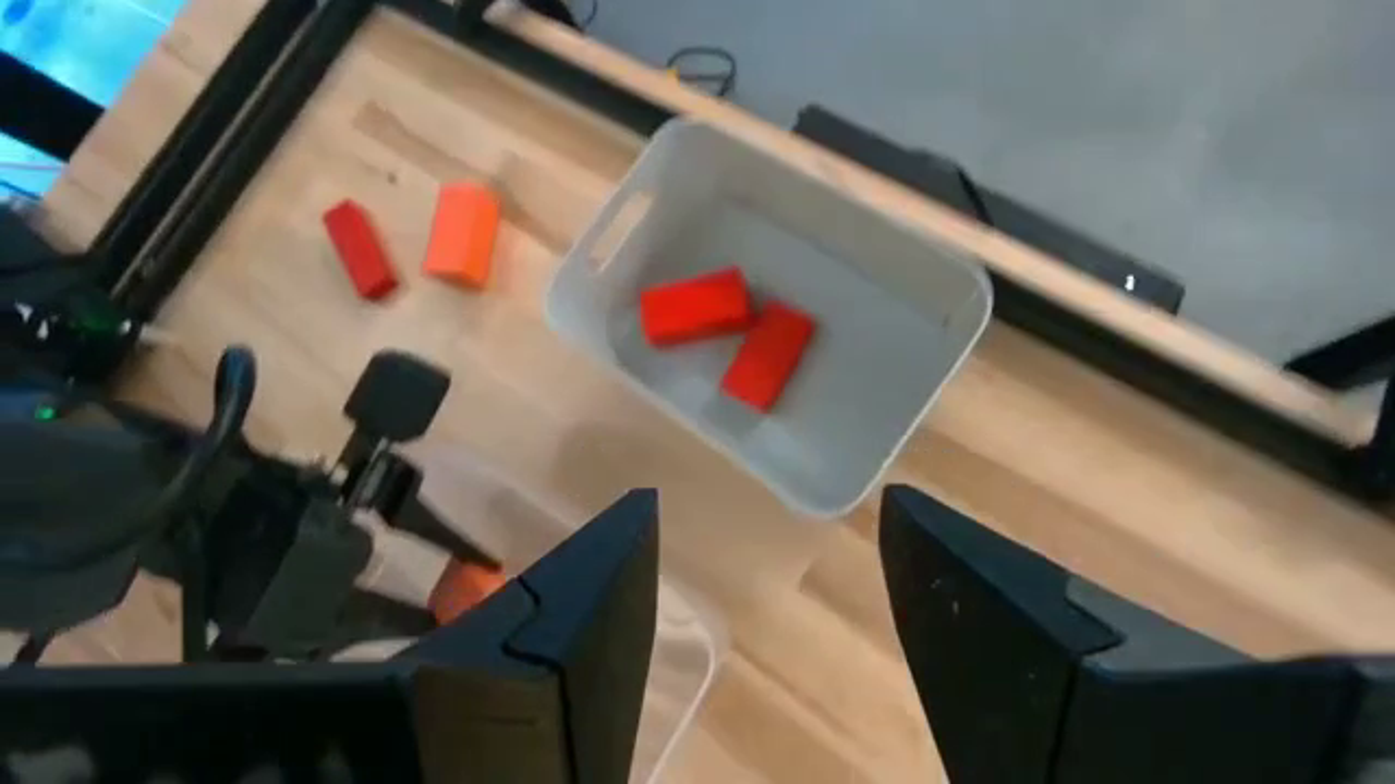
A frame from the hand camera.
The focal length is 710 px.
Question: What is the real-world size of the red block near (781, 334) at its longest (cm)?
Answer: 5.8cm

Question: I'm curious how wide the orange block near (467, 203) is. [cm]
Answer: 3.8cm

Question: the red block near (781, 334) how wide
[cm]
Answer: 3.2cm

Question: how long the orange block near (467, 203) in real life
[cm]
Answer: 6.8cm

